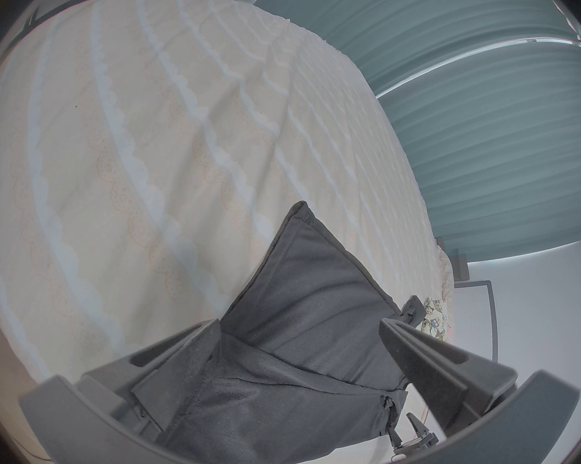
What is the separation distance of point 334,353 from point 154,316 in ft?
0.659

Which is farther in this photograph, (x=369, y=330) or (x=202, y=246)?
(x=369, y=330)

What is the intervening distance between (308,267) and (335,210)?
11.0 centimetres

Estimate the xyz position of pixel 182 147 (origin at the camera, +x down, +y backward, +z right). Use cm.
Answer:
(-7.4, -12.9, -9.4)

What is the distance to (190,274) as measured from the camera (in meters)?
0.118

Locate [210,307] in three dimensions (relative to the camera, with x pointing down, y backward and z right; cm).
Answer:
(5.8, -12.3, -6.3)

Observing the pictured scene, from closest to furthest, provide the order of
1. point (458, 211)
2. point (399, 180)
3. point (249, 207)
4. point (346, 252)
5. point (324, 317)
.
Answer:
1. point (249, 207)
2. point (324, 317)
3. point (346, 252)
4. point (399, 180)
5. point (458, 211)

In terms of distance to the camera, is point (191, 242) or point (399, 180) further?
point (399, 180)

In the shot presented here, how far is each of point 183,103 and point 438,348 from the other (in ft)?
0.841

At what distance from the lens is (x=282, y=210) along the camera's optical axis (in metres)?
0.191

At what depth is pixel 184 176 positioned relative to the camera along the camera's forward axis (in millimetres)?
128

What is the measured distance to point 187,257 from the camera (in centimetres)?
11.9

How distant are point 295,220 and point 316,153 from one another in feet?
0.438

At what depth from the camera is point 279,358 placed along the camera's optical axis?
0.141m

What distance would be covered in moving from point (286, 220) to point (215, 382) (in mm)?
163

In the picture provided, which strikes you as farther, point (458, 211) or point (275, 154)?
point (458, 211)

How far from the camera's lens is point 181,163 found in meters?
0.127

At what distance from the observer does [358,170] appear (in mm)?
347

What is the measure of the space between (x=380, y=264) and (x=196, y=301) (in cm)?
33.0

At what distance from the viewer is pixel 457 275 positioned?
1.203 meters

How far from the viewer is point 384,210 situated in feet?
1.324

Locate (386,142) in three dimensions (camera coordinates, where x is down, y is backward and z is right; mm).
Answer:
(-385, -631, 402)

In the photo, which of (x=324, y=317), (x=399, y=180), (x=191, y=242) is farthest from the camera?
(x=399, y=180)
